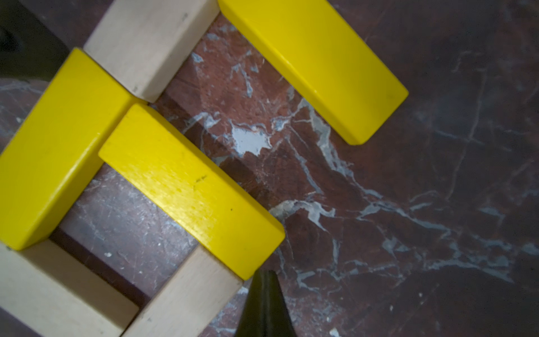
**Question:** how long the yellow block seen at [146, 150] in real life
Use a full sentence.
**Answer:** The maximum extent of the yellow block seen at [146, 150] is roughly 9.0 centimetres.

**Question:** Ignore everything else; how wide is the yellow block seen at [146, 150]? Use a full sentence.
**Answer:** For the yellow block seen at [146, 150], the width is 3.1 centimetres.

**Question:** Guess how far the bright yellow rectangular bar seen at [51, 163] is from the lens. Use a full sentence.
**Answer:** The image puts the bright yellow rectangular bar seen at [51, 163] at a depth of 8.8 centimetres.

